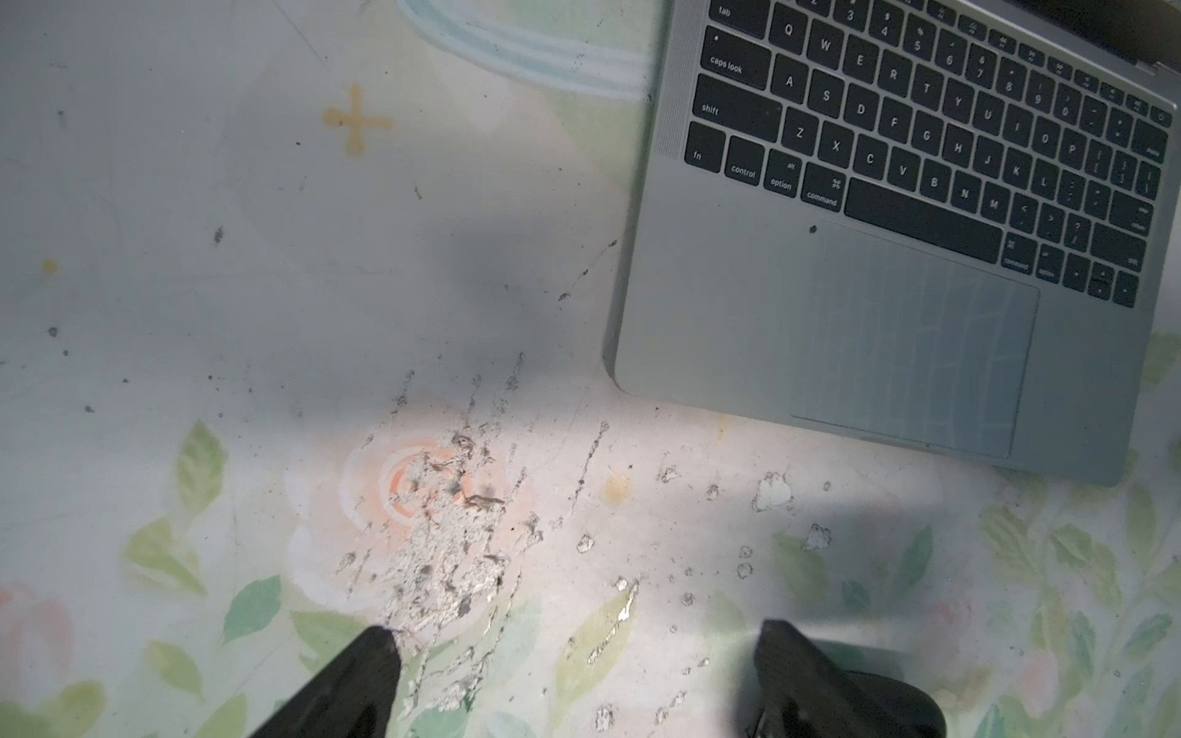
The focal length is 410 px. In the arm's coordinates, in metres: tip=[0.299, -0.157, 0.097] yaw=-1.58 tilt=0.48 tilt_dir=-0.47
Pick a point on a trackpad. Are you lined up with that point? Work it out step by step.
Trackpad: pixel (916, 329)
Going straight down, the gripper lands at: (533, 512)
Error right in the picture ~ 0.186 m
Error up in the picture ~ 0.076 m
Picture right, in the arm's axes = (cos(yaw), sin(yaw)) = (cos(-1.58), sin(-1.58)) = (-0.009, -1.000)
Picture up, in the arm's axes = (-sin(yaw), cos(yaw)) = (1.000, -0.009)
Move = error right * picture right + error up * picture up = 0.186 * (-0.009, -1.000) + 0.076 * (1.000, -0.009) = (0.074, -0.187) m
Goal = tip + move = (0.299, -0.157) + (0.074, -0.187) = (0.373, -0.344) m
Distance to move = sqrt(0.074**2 + (-0.187)**2) = 0.201 m
Lined up (within 0.02 m)? 0.201 >= 0.02, so no
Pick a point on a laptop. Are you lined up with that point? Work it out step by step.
Laptop: pixel (904, 229)
Going straight down, the gripper lands at: (533, 512)
Error right in the picture ~ 0.175 m
Error up in the picture ~ 0.120 m
Picture right, in the arm's axes = (cos(yaw), sin(yaw)) = (cos(-1.58), sin(-1.58)) = (-0.009, -1.000)
Picture up, in the arm's axes = (-sin(yaw), cos(yaw)) = (1.000, -0.009)
Move = error right * picture right + error up * picture up = 0.175 * (-0.009, -1.000) + 0.120 * (1.000, -0.009) = (0.118, -0.176) m
Goal = tip + move = (0.299, -0.157) + (0.118, -0.176) = (0.417, -0.333) m
Distance to move = sqrt(0.118**2 + (-0.176)**2) = 0.212 m
Lined up (within 0.02 m)? 0.212 >= 0.02, so no
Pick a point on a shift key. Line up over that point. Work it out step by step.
Shift key: pixel (735, 109)
Going straight down, the gripper lands at: (533, 512)
Error right in the picture ~ 0.086 m
Error up in the picture ~ 0.161 m
Picture right, in the arm's axes = (cos(yaw), sin(yaw)) = (cos(-1.58), sin(-1.58)) = (-0.009, -1.000)
Picture up, in the arm's axes = (-sin(yaw), cos(yaw)) = (1.000, -0.009)
Move = error right * picture right + error up * picture up = 0.086 * (-0.009, -1.000) + 0.161 * (1.000, -0.009) = (0.160, -0.087) m
Goal = tip + move = (0.299, -0.157) + (0.160, -0.087) = (0.459, -0.244) m
Distance to move = sqrt(0.160**2 + (-0.087)**2) = 0.182 m
Already lined up (within 0.02 m)? 0.182 >= 0.02, so no
